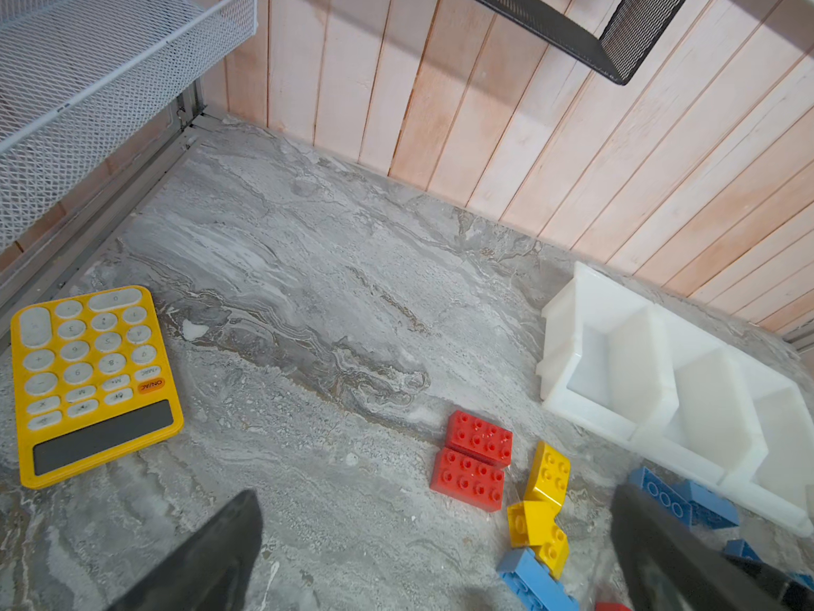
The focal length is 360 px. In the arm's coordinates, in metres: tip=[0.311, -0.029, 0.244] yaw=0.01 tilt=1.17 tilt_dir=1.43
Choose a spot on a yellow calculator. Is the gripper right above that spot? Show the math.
Yellow calculator: pixel (94, 383)
Going straight down, the gripper lands at: (326, 576)
Gap right in the picture ≈ -0.190 m
Gap up in the picture ≈ 0.105 m
Picture right, in the arm's axes = (cos(yaw), sin(yaw)) = (cos(0.01), sin(0.01)) = (1.000, 0.010)
Picture up, in the arm's axes = (-sin(yaw), cos(yaw)) = (-0.010, 1.000)
Move = gap right × picture right + gap up × picture up = -0.190 × (1.000, 0.010) + 0.105 × (-0.010, 1.000) = (-0.191, 0.103) m
Target = tip + move = (0.311, -0.029) + (-0.191, 0.103) = (0.120, 0.074) m
Length of the move = √((-0.191)² + 0.103²) = 0.217 m
Lined up (within 0.02 m)? 0.217 ≥ 0.02, so no
